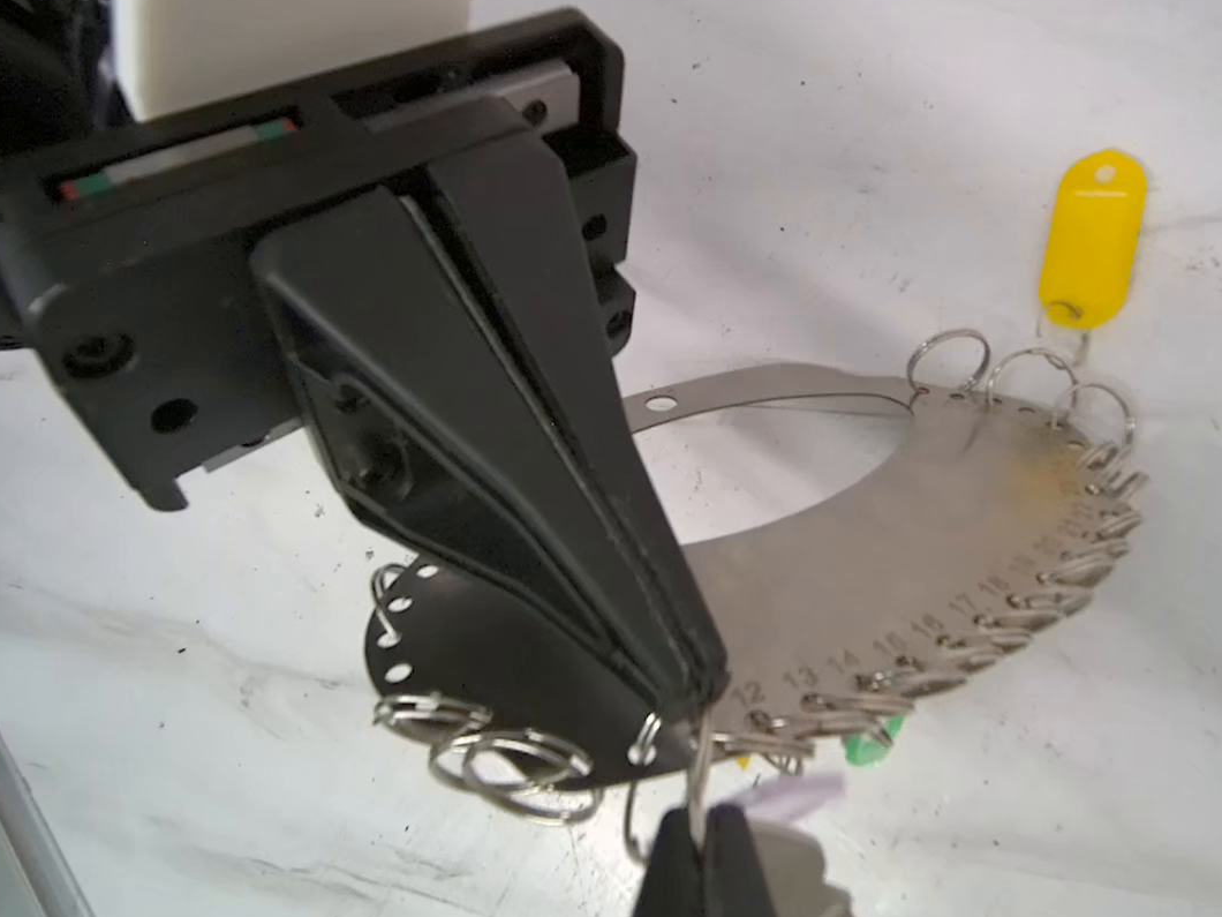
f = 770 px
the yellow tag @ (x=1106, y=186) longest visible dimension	5 cm
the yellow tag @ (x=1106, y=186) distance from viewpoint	22 cm
